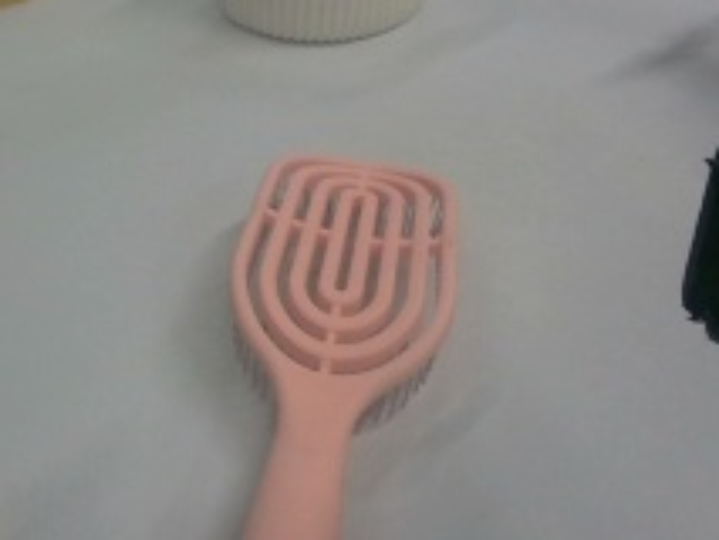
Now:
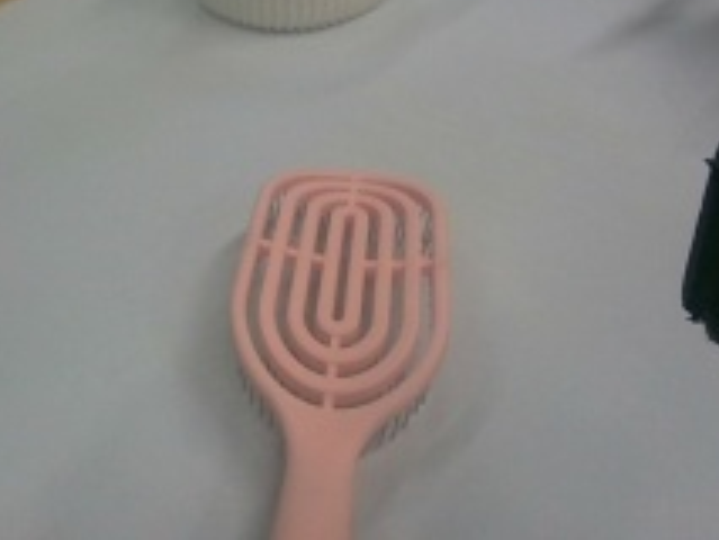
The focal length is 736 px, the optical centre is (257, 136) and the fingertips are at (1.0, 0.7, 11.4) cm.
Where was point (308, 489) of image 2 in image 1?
[299, 450]
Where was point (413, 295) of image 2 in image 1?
[419, 271]
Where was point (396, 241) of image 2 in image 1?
[405, 222]
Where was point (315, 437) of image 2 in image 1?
[310, 400]
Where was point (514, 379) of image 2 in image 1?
[520, 373]
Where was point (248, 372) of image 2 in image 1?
[245, 337]
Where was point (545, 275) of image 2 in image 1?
[555, 278]
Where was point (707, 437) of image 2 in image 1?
[708, 435]
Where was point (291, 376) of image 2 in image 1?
[290, 341]
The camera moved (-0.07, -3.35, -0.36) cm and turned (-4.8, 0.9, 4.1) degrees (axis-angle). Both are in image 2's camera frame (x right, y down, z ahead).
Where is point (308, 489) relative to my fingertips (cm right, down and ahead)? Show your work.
Same point in image 1: (299, 450)
Lens distortion: small
Corrected for the turn = (299, 450) rotated by (4.8, -0.9, -4.1) degrees = (306, 376)
Disparity in y = 376 − 489 = -113 px
Pixels from centre = 376 − 136 = 240 px
Depth = (focal length × move down − pixels from centre × move ahead) / disparity = (736 × (-3.35) − 240 × (-0.36)) / (-113) = (-2465.6 − (-86.4)) / (-113) = -2379.2 / (-113) = 21.1 cm
Right of the camera = (x − centre x) × depth / focal length = (308 − 257) × 21.1 / 736 = 1.5 cm
Down from the camera = (y − centre y) × depth / focal length = (489 − 136) × 21.1 / 736 = 10.1 cm
From the fingertips = (right, down, depth) − fingertips = (1.5, 10.1, 21.1) − (1.0, 0.7, 11.4) = (0.5, 9.4, 9.7) cm
Would closing now pinch that exact spot? no
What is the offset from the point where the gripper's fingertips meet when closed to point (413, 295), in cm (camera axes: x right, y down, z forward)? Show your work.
Same point in image 1: (419, 271)
Lens distortion: small
Corrected for the turn = (419, 271) rotated by (4.8, -0.9, -4.1) degrees = (412, 197)
Disparity in y = 197 − 295 = -98 px
Pixels from centre = 197 − 136 = 61 px
Depth = (focal length × move down − pixels from centre × move ahead) / disparity = (736 × (-3.35) − 61 × (-0.36)) / (-98) = (-2465.6 − (-21.96)) / (-98) = -2443.64 / (-98) = 24.9 cm
Right of the camera = (x − centre x) × depth / focal length = (413 − 257) × 24.9 / 736 = 5.3 cm
Down from the camera = (y − centre y) × depth / focal length = (295 − 136) × 24.9 / 736 = 5.4 cm
From the fingertips = (right, down, depth) − fingertips = (5.3, 5.4, 24.9) − (1.0, 0.7, 11.4) = (4.3, 4.7, 13.5) cm
Would closing now pinch that exact spot? no
